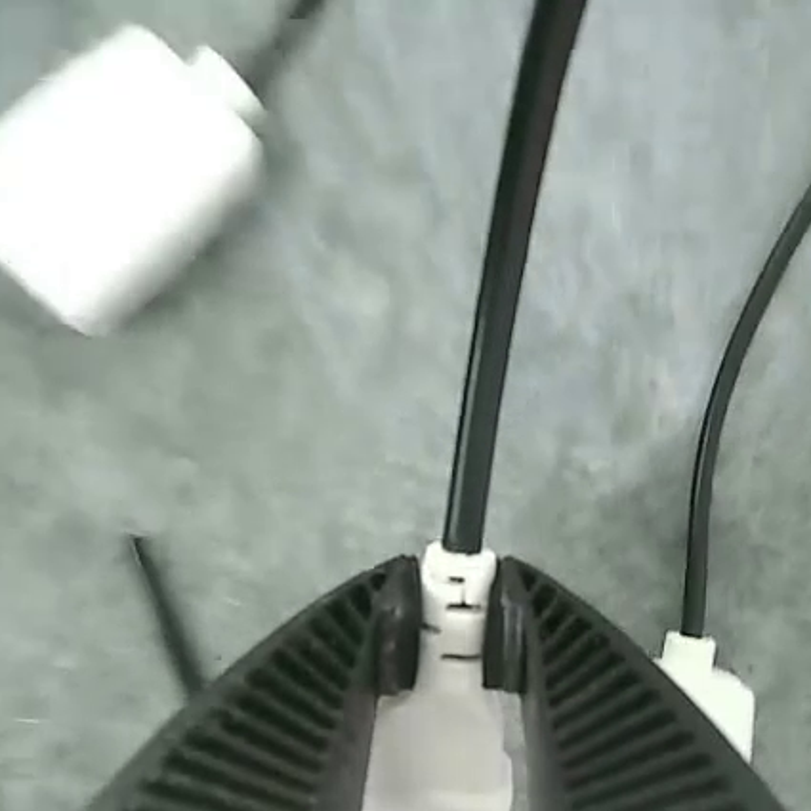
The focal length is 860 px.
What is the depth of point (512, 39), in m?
0.198
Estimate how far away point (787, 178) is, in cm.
21.4
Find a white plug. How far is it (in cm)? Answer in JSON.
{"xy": [441, 754], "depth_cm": 12.6}
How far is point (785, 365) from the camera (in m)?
0.218
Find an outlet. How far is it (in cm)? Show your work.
Pixel: (98, 170)
Edges: (4, 272), (226, 62)
Apparent size = √((226 - 4)² + (272 - 62)²) = 306 px
True size ≈ 6.3 cm
Distance from the camera = focal length × true size / apparent size = 860 × 6.3 / 306 = 17.7 cm
